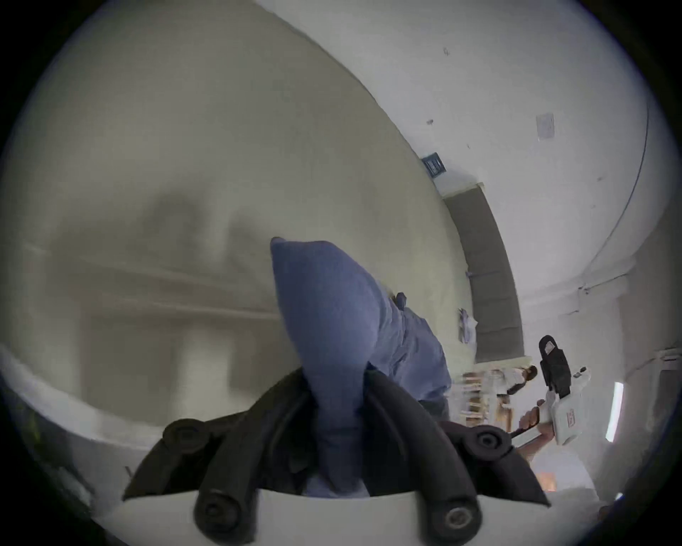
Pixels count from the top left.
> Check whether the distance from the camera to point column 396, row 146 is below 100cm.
yes
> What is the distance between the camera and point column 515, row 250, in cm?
164.6cm
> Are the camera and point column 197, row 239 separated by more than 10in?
no
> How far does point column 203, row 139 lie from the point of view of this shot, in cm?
13.3cm
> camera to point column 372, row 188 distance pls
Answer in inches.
14.7in
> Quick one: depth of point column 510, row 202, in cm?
123.1cm
